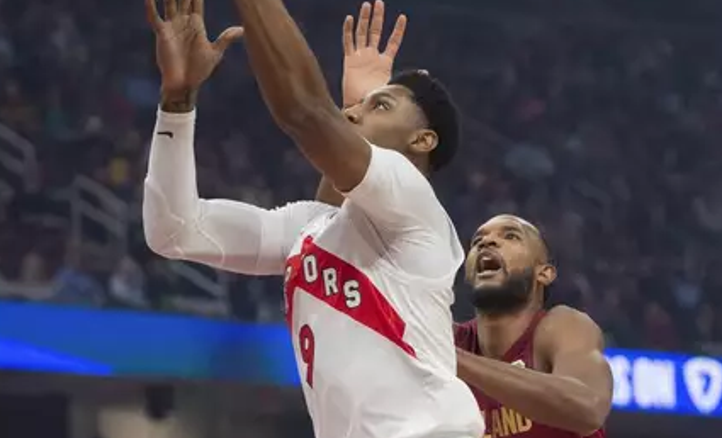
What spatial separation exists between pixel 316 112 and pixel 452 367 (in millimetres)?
737

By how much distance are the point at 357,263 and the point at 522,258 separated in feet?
5.75

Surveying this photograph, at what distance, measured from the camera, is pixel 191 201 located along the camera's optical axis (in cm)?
446

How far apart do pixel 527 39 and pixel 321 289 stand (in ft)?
62.0

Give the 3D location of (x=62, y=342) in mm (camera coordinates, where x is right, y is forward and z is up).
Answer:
(-2173, 14056, -896)

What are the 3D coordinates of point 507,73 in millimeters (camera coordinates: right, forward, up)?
(1636, 21723, 1627)

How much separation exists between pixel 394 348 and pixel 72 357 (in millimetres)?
10266

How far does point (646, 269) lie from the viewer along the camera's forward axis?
18073mm

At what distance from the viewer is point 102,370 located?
567 inches

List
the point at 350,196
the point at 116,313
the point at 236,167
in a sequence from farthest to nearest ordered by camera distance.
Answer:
the point at 236,167
the point at 116,313
the point at 350,196

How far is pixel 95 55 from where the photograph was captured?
17883mm

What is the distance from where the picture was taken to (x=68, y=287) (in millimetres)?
14112

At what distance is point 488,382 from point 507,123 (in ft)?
53.0

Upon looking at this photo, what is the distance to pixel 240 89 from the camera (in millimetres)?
18891

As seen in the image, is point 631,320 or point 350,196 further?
point 631,320

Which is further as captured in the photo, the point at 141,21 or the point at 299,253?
the point at 141,21

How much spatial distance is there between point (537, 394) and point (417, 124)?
0.87m

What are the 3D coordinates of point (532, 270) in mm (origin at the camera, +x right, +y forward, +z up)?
(521, 5903, -157)

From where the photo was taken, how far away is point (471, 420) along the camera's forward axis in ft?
13.9

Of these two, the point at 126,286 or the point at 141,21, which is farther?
the point at 141,21

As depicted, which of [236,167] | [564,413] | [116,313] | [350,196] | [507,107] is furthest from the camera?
[507,107]

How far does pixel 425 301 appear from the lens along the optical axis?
4.21 m

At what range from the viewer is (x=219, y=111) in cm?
1820
